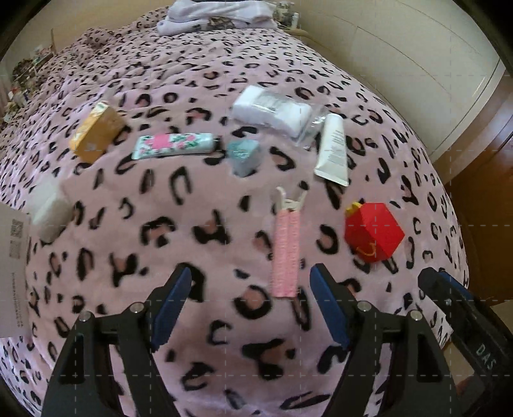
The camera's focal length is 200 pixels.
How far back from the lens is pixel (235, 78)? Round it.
approximately 30 cm
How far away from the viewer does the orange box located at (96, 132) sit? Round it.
approximately 19 cm
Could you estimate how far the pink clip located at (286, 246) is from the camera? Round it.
approximately 18 cm
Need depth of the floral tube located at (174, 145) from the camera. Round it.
approximately 21 cm
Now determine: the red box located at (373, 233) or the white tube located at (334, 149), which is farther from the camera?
the white tube
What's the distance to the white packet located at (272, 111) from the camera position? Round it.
approximately 21 cm
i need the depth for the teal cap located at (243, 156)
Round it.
approximately 20 cm
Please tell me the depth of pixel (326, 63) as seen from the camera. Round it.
approximately 40 cm
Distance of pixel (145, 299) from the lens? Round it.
approximately 16 cm
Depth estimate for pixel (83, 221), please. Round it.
approximately 17 cm
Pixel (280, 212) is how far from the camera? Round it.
approximately 19 cm
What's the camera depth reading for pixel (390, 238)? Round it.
approximately 16 cm
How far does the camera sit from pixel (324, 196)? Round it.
approximately 22 cm
